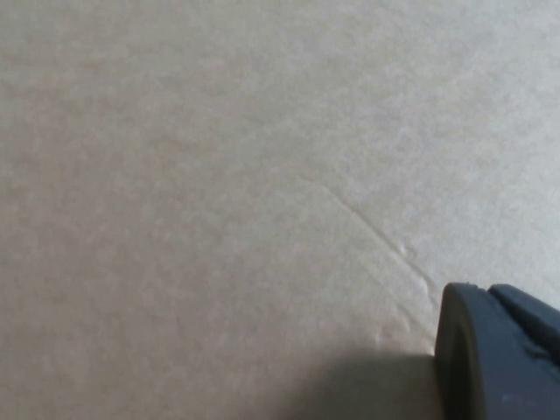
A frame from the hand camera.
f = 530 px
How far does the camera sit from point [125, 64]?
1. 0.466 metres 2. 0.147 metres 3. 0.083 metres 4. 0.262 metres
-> 2
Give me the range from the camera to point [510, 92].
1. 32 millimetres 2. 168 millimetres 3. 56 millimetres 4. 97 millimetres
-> 2
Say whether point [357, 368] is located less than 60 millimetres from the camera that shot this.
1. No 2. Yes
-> 1
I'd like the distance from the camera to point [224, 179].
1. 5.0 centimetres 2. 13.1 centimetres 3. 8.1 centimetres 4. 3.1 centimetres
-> 2
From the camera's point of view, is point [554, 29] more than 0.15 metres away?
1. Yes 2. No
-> 1
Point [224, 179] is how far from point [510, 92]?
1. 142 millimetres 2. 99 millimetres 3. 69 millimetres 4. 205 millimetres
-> 2
